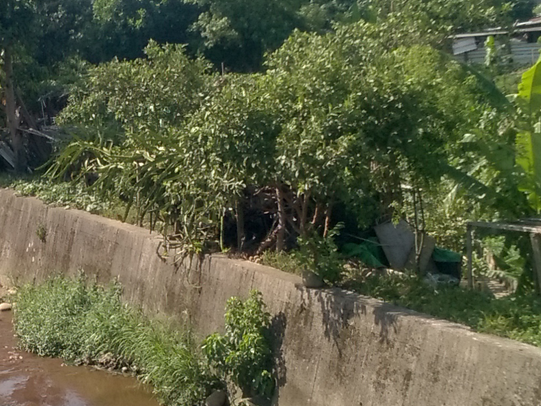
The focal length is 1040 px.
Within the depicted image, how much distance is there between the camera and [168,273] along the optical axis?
488 inches

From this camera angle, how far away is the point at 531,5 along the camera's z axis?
142 ft

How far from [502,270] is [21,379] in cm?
553

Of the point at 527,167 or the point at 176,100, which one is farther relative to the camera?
the point at 176,100

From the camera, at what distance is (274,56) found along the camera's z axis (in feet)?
36.3

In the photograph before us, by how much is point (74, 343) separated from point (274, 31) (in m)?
16.9

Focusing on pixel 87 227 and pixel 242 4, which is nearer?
pixel 87 227

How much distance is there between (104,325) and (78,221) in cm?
238

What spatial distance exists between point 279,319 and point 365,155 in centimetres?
196

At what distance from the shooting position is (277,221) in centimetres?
1165

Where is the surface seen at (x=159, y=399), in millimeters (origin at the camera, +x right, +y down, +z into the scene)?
(-1204, 2151, 11326)

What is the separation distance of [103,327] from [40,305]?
1.49 metres

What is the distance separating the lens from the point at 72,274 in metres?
14.6

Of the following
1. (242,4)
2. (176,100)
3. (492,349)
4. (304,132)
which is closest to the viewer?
(492,349)

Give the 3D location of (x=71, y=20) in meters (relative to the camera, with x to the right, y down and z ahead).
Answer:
(-3.83, -3.55, 19.93)

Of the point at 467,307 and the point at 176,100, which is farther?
the point at 176,100

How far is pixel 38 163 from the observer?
19.8 meters

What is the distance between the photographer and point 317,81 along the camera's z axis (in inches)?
392

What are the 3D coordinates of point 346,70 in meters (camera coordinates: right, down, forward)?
(0.67, -1.23, 10.03)

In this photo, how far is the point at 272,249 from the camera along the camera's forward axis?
38.3 feet

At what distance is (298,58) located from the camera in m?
10.9

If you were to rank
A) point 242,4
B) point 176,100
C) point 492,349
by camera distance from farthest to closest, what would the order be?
point 242,4
point 176,100
point 492,349

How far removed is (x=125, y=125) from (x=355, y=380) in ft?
17.9
